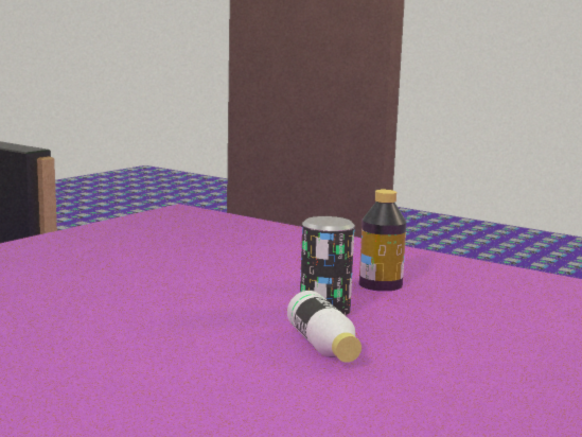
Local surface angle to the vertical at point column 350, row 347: 0°
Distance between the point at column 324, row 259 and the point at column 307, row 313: 0.10 m
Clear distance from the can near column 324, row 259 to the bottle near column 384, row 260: 0.10 m
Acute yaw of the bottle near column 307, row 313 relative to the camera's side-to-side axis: 72°
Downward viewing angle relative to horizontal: 13°
